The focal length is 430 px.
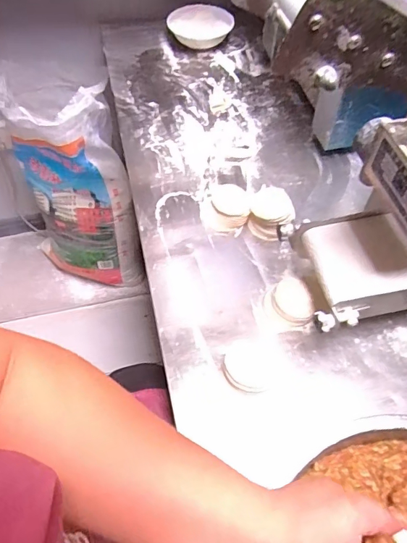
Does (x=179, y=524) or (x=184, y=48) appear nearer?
(x=179, y=524)

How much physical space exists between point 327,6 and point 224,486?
0.30 metres

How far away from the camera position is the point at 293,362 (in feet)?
2.06

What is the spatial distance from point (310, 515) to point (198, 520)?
0.07 meters

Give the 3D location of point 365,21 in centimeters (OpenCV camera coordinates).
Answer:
(10.1, -15.6, 26.5)

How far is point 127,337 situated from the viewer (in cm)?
159.4

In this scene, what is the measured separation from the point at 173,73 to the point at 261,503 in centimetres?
99.1

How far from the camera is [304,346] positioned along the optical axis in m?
0.65

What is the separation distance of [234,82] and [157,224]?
0.47 metres

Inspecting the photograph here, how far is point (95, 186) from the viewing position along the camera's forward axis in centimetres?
128.5

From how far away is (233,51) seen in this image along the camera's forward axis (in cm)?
109.7

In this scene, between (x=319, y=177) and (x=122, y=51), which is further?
(x=122, y=51)

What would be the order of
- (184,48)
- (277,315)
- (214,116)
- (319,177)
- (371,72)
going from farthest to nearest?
(184,48) → (214,116) → (319,177) → (277,315) → (371,72)

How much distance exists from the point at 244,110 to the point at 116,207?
574 millimetres

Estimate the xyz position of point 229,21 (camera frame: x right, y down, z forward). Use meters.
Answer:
(0.066, -0.625, 1.062)

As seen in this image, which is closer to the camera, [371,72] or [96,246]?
[371,72]

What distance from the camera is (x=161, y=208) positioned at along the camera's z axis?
0.79 meters

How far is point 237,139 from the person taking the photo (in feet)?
2.96

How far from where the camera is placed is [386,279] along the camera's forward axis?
1.877 feet

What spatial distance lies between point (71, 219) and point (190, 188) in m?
0.70

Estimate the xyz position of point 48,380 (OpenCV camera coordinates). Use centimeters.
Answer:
(-11.1, 7.8, 30.5)

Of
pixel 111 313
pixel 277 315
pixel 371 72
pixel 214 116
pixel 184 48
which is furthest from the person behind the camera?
pixel 111 313

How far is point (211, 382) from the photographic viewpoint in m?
0.60
